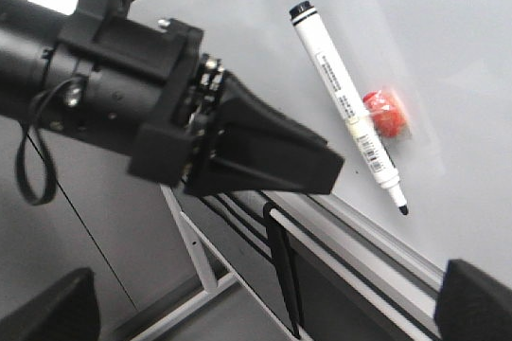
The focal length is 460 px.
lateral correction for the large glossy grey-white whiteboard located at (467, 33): right 3.5 inches
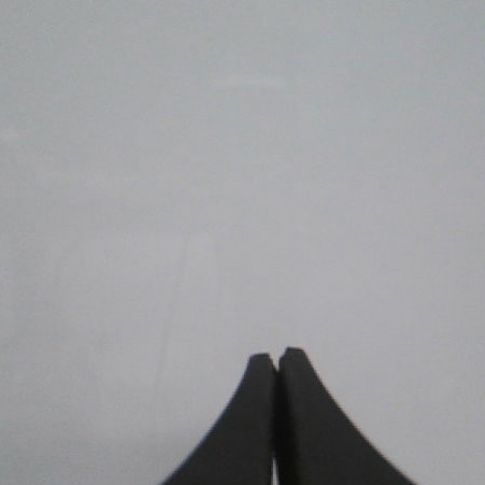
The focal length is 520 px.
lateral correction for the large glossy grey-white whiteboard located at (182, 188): left 2.0 inches
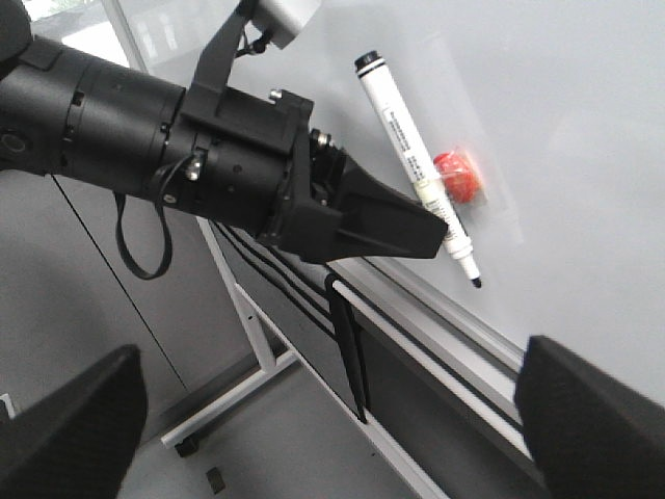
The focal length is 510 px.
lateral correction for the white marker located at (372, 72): right 0.8 inches
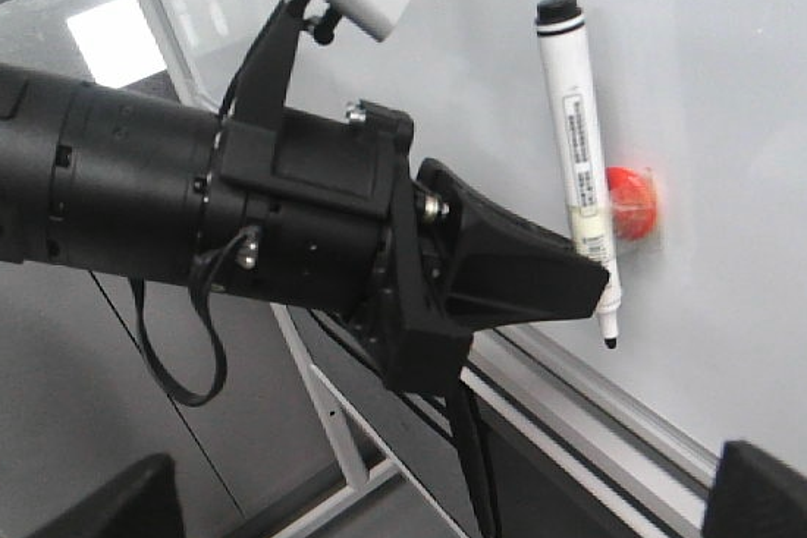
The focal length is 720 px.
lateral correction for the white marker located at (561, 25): right 1.4 inches
